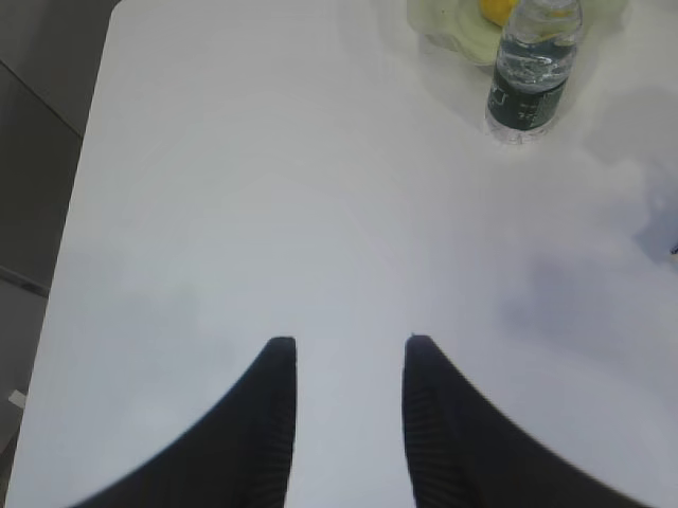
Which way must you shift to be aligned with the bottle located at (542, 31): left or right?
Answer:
The bottle located at (542, 31) is positioned to the gripper's right.
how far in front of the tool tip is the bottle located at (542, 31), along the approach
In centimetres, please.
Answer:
Along the tool axis, the bottle located at (542, 31) sits beyond the tool tip by 31.1cm.
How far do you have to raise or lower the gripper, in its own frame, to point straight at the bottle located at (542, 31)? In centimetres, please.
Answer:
For the arm to point straight at the bottle located at (542, 31), its up/down shift in the tool frame is 7.5cm up.
